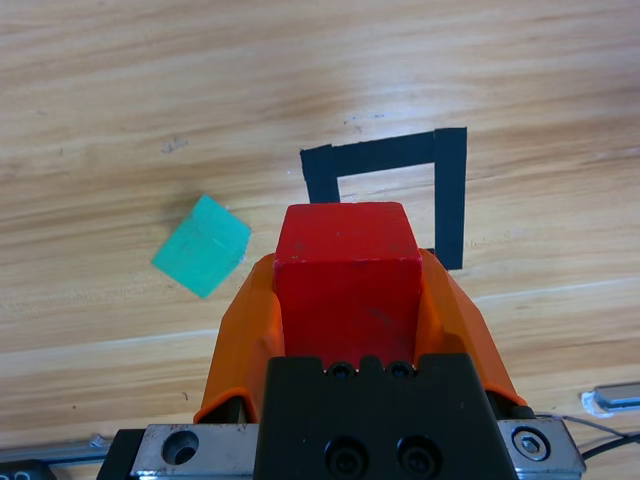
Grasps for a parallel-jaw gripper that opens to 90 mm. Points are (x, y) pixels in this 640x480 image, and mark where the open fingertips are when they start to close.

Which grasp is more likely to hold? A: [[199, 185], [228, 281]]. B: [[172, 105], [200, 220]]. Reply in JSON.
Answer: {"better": "A", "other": "finger_hits_object"}

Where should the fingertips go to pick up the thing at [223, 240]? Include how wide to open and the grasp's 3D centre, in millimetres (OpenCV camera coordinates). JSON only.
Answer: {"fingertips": [[168, 208], [245, 265]], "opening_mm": 63, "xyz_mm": [-73, -3, 260]}

